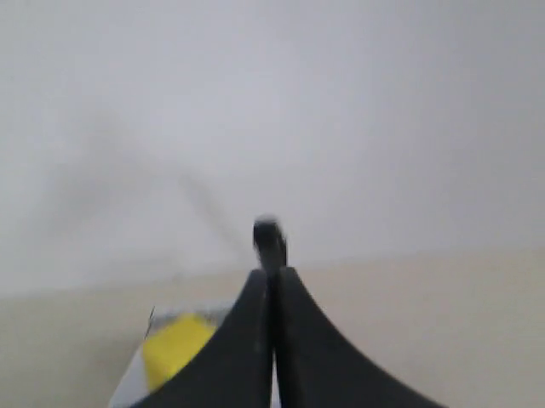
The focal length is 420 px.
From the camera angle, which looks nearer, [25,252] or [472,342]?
[472,342]

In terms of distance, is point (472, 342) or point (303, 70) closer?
point (472, 342)

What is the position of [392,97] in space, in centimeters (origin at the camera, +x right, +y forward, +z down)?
(17.3, 60.4, -12.8)

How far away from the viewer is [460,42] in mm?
571

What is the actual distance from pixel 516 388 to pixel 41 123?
709 mm

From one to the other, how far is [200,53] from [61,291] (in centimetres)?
48.4

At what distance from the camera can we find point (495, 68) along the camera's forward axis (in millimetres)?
582

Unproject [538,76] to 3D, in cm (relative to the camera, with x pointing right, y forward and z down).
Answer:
(36.9, 58.5, -15.1)

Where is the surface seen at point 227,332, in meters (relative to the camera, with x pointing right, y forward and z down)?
(-0.009, 0.083, 0.029)

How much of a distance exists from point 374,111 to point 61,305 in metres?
0.59

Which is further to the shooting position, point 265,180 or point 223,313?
point 265,180

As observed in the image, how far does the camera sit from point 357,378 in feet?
0.22

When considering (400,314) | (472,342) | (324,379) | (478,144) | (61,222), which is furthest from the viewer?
(61,222)

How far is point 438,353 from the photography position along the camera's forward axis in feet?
1.65

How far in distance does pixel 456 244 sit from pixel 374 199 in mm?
156

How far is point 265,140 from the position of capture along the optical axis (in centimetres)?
63.6

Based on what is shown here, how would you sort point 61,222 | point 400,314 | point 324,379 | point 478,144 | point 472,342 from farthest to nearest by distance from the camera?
point 61,222 → point 478,144 → point 400,314 → point 472,342 → point 324,379

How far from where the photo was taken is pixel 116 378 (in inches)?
20.96

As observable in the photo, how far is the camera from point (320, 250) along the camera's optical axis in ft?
2.29

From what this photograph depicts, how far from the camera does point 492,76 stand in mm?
586

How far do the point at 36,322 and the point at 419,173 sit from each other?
643 millimetres

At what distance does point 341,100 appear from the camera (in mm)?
608

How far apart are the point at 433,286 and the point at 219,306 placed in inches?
12.36
